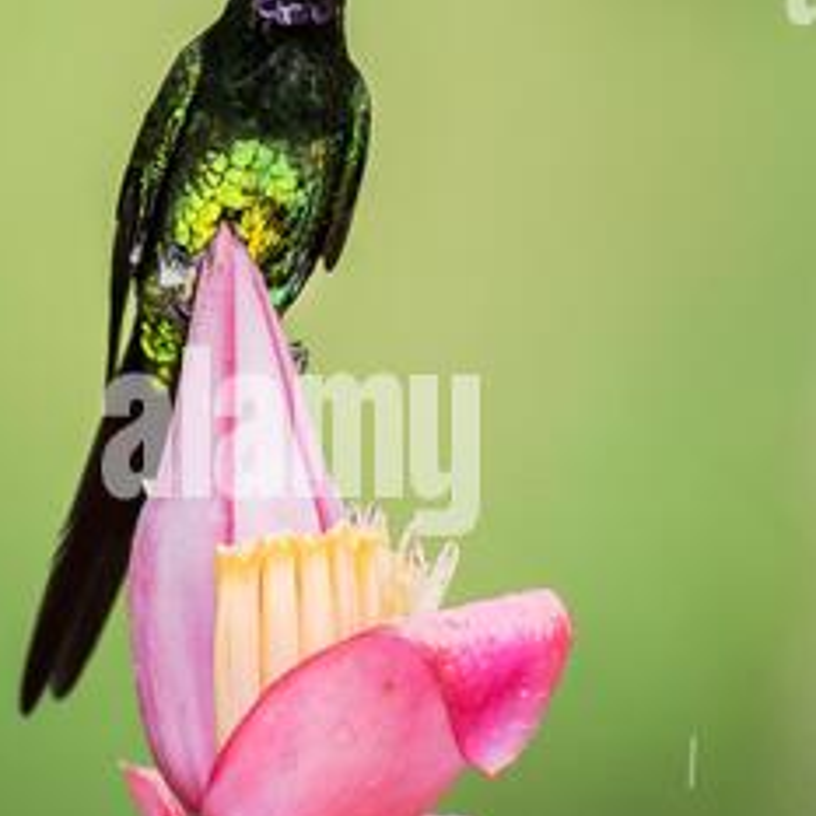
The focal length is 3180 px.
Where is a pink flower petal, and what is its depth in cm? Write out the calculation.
Position in the image: (215, 502)
Edges: (180, 796), (250, 257)
Span in the image = sqrt((250 - 180)^2 + (796 - 257)^2) = 544 px
Physical span ≈ 6.3 cm
Depth = focal length * physical span / span in the image = 3180 * 6.3 / 544 = 36.8 cm
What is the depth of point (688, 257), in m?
0.57
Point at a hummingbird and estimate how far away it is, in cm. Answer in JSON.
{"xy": [197, 180], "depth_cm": 47.4}
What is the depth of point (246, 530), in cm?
36.8
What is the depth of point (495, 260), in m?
0.56
